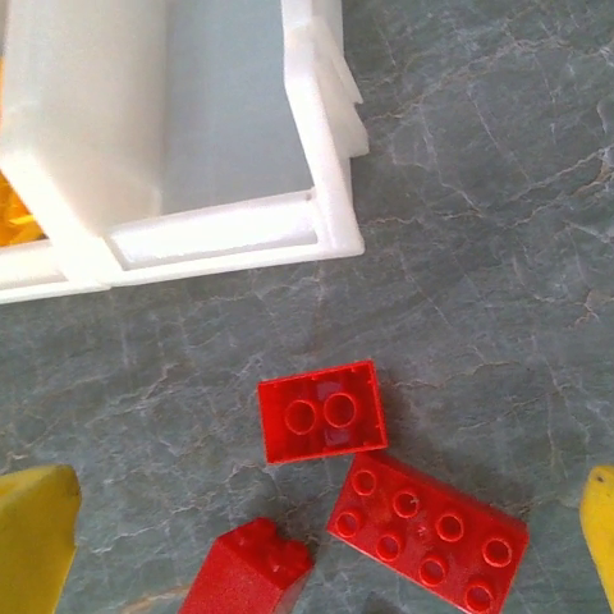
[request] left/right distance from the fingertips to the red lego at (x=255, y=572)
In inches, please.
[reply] left 1
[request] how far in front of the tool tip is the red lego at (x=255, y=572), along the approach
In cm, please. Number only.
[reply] 5
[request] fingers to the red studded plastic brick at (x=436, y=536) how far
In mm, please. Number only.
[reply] 95
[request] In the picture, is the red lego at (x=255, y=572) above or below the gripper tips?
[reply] below
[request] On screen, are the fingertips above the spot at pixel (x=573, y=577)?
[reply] yes
